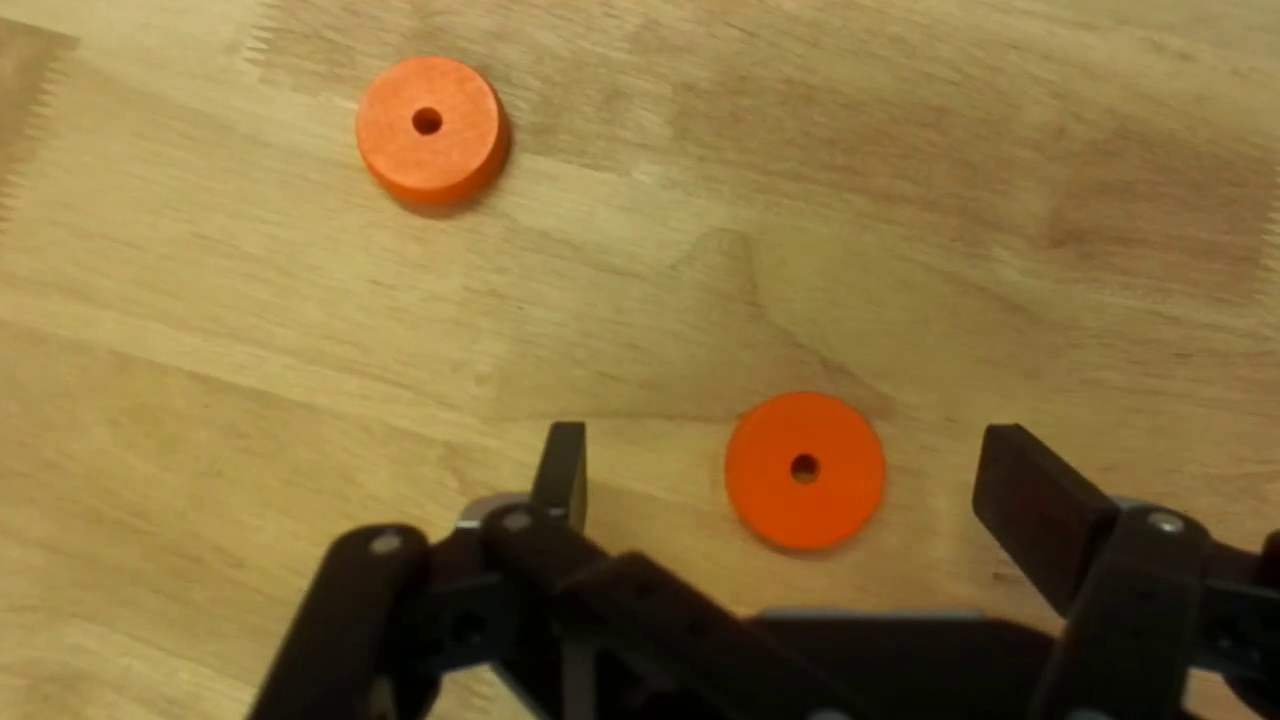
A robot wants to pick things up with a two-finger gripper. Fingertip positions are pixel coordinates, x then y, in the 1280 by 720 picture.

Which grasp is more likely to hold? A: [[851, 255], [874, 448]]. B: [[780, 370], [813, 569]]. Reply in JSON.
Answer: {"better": "B", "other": "finger_hits_object"}

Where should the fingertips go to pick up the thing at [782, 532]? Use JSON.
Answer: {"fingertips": [[790, 588], [802, 353]]}

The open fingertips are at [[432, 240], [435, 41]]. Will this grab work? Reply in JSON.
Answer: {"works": true}

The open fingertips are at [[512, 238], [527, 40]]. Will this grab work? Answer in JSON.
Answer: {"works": false, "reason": "slips"}

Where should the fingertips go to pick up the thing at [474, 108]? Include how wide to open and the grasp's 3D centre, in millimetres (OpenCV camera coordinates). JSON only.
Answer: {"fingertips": [[337, 199], [535, 80]], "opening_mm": 59, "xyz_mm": [-53, -58, 188]}

